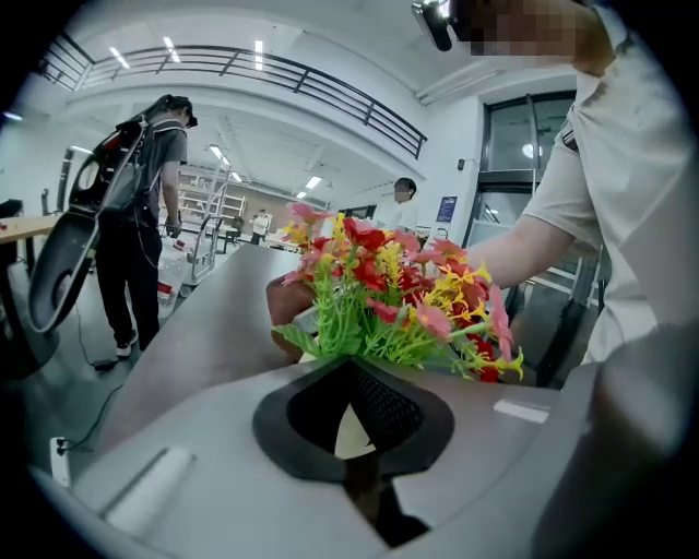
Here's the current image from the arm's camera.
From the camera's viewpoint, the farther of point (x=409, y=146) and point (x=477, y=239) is point (x=409, y=146).
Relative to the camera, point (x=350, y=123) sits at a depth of 6.6 feet.
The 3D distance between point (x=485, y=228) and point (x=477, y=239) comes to 0.7 feet.
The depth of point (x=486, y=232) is 7.0 feet.
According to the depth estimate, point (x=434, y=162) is 8.9 feet from the camera.
